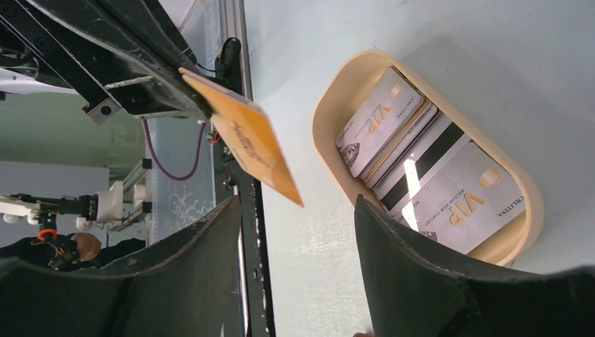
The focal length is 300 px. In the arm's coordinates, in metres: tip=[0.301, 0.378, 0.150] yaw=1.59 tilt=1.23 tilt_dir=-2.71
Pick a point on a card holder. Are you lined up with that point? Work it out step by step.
Card holder: at (358, 75)
Spot straight below the gripper: (419, 207)
Offset right in the picture ≈ -0.044 m
Offset up in the picture ≈ 0.119 m
Picture right, in the arm's axes = (cos(yaw), sin(yaw)) = (cos(1.59), sin(1.59)) = (-0.019, 1.000)
Picture up, in the arm's axes = (-sin(yaw), cos(yaw)) = (-1.000, -0.019)
Move = offset right × picture right + offset up × picture up = -0.044 × (-0.019, 1.000) + 0.119 × (-1.000, -0.019) = (-0.118, -0.046) m
New position = tip + move = (0.301, 0.378) + (-0.118, -0.046) = (0.183, 0.332) m
Distance to move = √((-0.118)² + (-0.046)²) = 0.127 m
Lined up (within 0.02 m)? 0.127 ≥ 0.02, so no
